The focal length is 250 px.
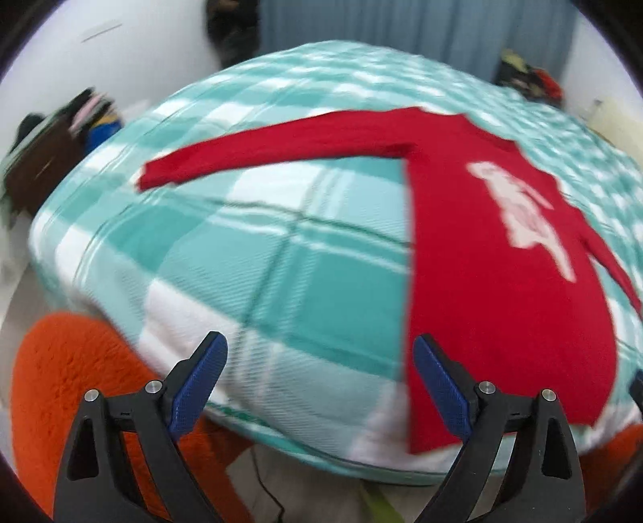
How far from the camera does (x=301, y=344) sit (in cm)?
13.4

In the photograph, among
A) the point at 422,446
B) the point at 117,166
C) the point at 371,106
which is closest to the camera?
the point at 422,446

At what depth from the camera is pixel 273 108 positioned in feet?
1.097

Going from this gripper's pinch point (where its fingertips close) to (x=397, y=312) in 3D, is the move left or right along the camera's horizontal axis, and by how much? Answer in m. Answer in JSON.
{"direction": "right", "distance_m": 0.048}

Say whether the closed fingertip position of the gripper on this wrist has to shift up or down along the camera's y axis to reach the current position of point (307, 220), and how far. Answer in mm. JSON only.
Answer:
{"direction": "up", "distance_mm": 69}

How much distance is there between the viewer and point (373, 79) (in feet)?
1.530

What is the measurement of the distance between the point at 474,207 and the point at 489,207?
0.026 meters

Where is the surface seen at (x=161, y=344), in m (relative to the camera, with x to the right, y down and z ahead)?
(-0.104, 0.051, 0.135)

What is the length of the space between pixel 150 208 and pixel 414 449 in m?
0.283

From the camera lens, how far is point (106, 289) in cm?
13.3

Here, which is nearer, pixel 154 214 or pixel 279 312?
pixel 279 312

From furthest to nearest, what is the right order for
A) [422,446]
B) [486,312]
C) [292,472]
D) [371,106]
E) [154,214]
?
[292,472]
[371,106]
[154,214]
[486,312]
[422,446]

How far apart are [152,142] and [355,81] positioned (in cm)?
43.5

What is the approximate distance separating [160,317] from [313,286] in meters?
0.102

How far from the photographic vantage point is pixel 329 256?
165 mm

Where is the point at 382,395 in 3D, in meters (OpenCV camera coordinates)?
(0.036, 0.073, 0.124)

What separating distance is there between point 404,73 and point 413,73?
0.065 meters

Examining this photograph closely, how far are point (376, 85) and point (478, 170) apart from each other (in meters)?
0.336

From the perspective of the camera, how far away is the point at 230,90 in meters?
0.387

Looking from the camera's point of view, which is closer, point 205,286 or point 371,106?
point 205,286

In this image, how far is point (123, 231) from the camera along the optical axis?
161mm

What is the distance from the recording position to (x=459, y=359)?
0.411 feet

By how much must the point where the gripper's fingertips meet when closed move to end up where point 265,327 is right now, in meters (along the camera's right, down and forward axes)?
(-0.030, 0.000, 0.006)

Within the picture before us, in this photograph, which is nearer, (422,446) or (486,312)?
(422,446)

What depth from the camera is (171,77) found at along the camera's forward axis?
125.3cm

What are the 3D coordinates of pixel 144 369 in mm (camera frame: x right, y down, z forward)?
(-112, 67, 122)

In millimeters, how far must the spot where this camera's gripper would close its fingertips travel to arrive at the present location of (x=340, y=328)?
16
